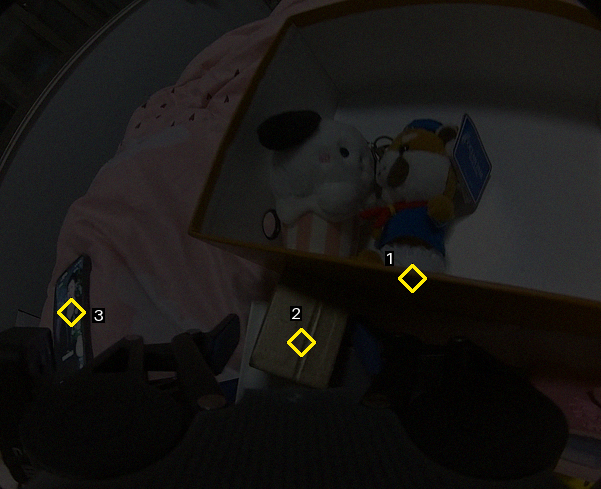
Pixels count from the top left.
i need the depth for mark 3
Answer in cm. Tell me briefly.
21 cm or so.
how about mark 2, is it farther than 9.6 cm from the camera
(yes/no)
Yes.
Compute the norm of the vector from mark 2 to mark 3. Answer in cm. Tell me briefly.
~23 cm
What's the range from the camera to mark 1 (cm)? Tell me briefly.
The depth is 9 cm.
